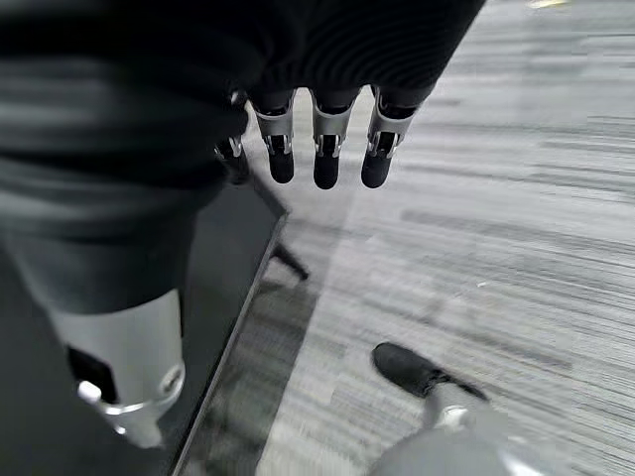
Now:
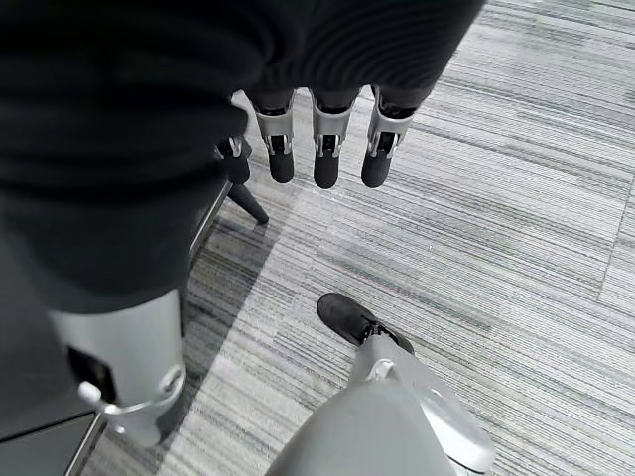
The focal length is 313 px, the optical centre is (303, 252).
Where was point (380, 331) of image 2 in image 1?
[447, 381]
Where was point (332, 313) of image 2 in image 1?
[391, 365]
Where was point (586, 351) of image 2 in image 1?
out of view
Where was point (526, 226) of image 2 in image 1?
[580, 250]
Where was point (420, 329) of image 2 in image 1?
[491, 374]
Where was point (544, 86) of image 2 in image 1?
[556, 116]
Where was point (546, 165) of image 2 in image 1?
[584, 186]
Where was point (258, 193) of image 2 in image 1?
[296, 251]
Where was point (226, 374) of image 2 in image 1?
[287, 441]
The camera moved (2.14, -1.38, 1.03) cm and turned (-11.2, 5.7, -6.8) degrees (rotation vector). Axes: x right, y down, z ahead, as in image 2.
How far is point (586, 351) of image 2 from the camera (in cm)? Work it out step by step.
Same point in image 1: out of view, so can't triangulate
Estimated depth ≈ 48.6 cm
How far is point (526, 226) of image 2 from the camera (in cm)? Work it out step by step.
Same point in image 1: (580, 250)
Lens distortion: small
Without the rotation = (580, 250) rotated by (11.2, -5.7, 6.8) degrees = (533, 220)
Shift in x = 533 - 526 = 7 px, too small to triangulate
Estimated depth ≈ 54.8 cm
